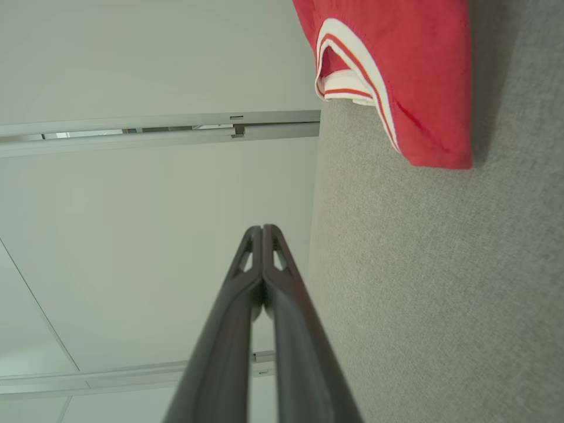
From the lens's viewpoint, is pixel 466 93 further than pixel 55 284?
No

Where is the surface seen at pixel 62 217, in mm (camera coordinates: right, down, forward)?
(-664, 18, 805)

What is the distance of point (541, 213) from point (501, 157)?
0.108 feet

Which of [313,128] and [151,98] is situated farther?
[313,128]

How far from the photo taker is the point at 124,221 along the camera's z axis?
2.780 ft

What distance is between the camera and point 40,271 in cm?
89.4

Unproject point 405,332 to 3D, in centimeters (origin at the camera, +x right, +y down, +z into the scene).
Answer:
(9.9, 9.9, 24.6)

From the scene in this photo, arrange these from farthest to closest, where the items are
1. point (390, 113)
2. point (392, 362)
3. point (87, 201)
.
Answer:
point (87, 201) > point (392, 362) > point (390, 113)

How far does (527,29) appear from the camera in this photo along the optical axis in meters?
0.134

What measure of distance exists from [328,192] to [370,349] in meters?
0.195

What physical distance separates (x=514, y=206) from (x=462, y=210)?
0.031 meters

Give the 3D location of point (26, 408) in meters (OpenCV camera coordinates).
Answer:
(-1.176, 0.912, 1.170)

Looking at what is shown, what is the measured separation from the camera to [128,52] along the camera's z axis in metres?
0.634

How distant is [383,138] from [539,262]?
0.145m

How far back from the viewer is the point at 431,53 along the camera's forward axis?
14.9 cm

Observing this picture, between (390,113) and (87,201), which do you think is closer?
(390,113)

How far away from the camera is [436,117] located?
16.1 cm

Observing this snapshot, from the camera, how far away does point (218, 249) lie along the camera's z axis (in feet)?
3.144

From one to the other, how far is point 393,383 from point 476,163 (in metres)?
0.210

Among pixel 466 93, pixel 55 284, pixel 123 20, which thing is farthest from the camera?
pixel 55 284

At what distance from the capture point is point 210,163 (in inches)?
31.72

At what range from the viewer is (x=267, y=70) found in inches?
27.93

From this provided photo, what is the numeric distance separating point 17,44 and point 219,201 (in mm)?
613
